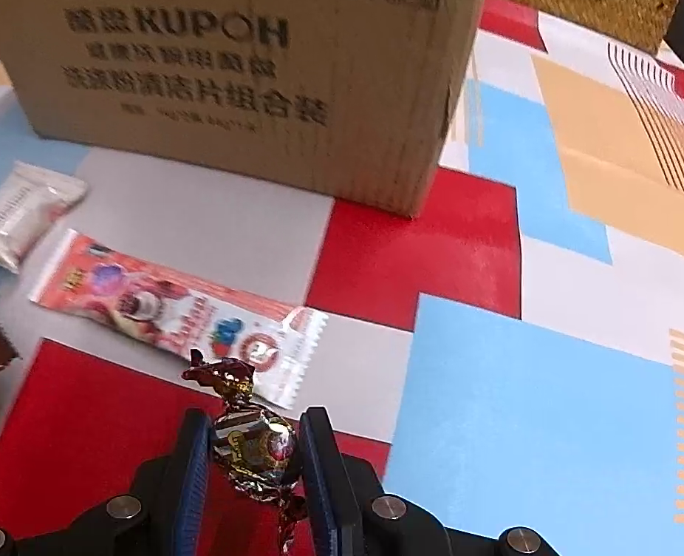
Relative to the camera, the spot at pixel (590, 388) sits at a depth of 18.1 centimetres.
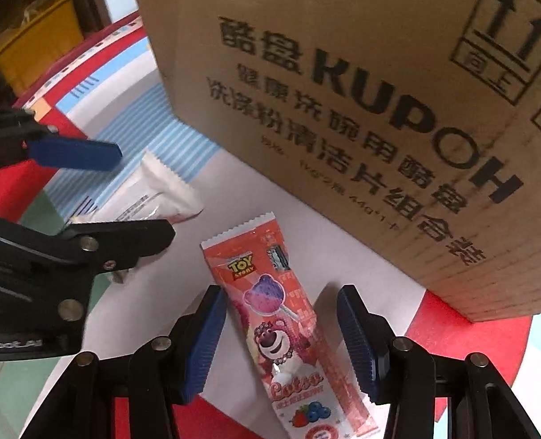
Relative to the camera, the spot at pixel (455, 271) sits at a depth of 9.3 centimetres.
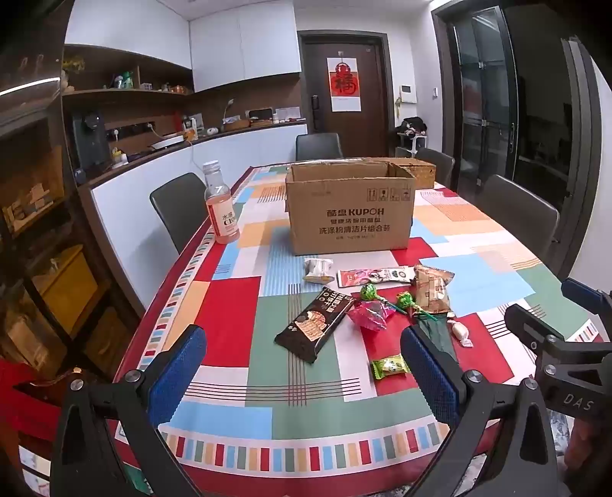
Relative to the camera, the spot at pixel (165, 411) sits at a depth of 6.2 centimetres.
